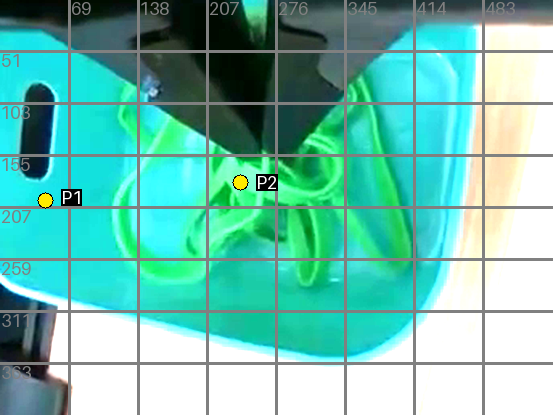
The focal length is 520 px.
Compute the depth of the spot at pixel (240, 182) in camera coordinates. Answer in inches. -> 6.5 inches
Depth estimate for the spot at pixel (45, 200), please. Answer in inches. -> 7.6 inches
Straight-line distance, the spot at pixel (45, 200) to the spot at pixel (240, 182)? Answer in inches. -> 3.0 inches
